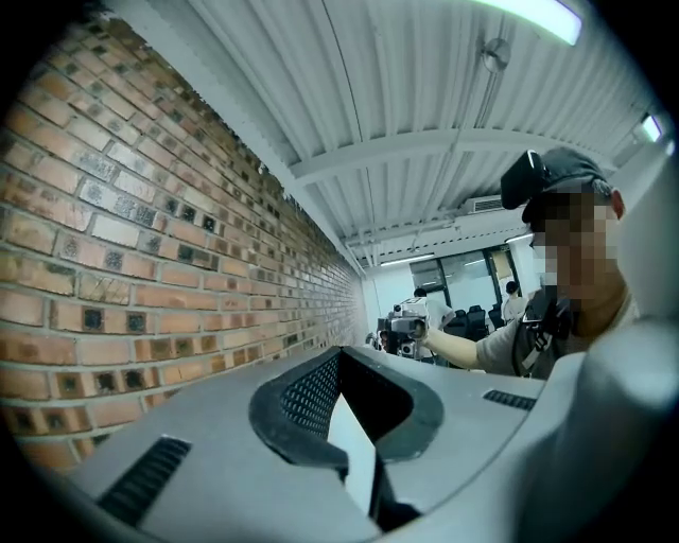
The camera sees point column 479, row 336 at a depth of 298.8 centimetres.
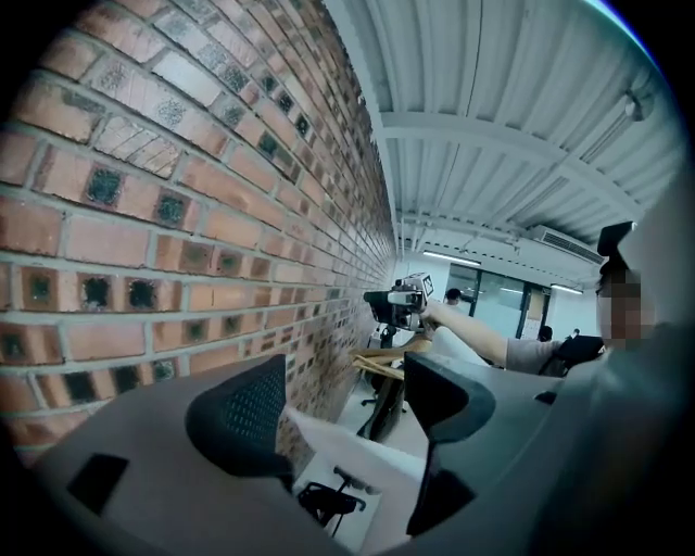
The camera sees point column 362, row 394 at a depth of 202.3 centimetres.
